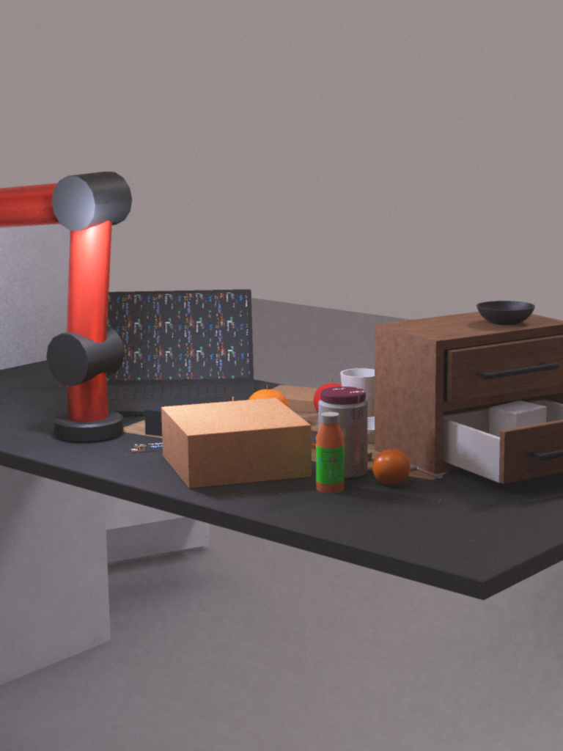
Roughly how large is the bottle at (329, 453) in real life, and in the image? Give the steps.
Physical size ~ 13.4 cm
Edge pixels: (329, 412), (329, 492)
Apparent size = 492 - 412 = 80 px
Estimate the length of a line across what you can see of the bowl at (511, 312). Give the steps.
Physical size ~ 9.2 cm
Edge pixels: (479, 312), (531, 312)
Apparent size = 531 - 479 = 52 px
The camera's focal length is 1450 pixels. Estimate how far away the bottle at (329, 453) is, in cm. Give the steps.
Distance from the camera = focal length * physical size / apparent size = 1450 * 13.4 / 80 = 242.9 cm
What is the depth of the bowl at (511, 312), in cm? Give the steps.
Distance from the camera = focal length * physical size / apparent size = 1450 * 9.2 / 52 = 256.5 cm
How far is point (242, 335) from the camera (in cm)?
320.4
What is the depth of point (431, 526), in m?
2.23
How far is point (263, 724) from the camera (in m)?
3.29
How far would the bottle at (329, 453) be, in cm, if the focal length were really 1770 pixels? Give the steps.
Distance from the camera = focal length * physical size / apparent size = 1770 * 13.4 / 80 = 296.5 cm
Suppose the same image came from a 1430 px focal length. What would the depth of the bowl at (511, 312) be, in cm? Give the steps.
Distance from the camera = focal length * physical size / apparent size = 1430 * 9.2 / 52 = 253.0 cm
